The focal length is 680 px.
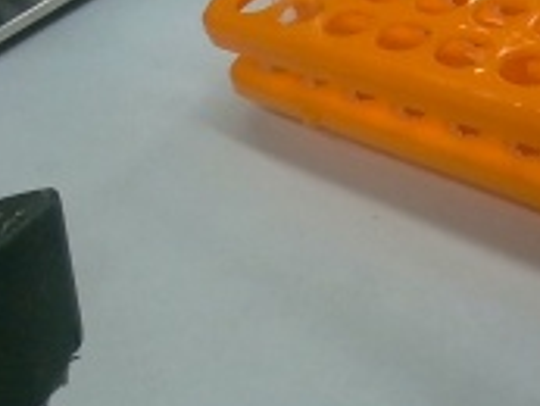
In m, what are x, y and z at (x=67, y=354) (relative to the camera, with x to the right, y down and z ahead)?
(-0.025, 0.019, 0.088)

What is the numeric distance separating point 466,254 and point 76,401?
12.8 centimetres

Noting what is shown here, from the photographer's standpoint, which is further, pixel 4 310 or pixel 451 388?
pixel 451 388

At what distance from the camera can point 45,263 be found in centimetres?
8.4

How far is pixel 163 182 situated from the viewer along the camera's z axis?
27.6 centimetres

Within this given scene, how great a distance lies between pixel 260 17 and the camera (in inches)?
9.75

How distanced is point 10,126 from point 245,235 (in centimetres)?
15.3

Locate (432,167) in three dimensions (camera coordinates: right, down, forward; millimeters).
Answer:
(55, -12, 226)

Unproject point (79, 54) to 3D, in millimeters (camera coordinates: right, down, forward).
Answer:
(-96, -76, 367)

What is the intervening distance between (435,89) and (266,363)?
0.095 m

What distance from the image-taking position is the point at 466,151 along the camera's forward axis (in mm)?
211

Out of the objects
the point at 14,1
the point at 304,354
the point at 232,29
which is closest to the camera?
the point at 304,354

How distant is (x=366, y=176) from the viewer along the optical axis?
0.807 ft

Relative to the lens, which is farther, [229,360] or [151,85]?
[151,85]

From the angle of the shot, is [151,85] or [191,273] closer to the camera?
[191,273]

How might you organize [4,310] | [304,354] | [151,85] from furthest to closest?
[151,85] → [304,354] → [4,310]

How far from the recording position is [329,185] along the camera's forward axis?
0.248 meters

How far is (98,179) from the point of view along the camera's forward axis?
0.947 ft

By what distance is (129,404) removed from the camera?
20.7cm

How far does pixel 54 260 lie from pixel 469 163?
0.156 metres

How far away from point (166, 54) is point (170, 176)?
0.301 feet

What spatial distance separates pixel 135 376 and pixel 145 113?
13.6 centimetres

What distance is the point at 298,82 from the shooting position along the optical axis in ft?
0.822
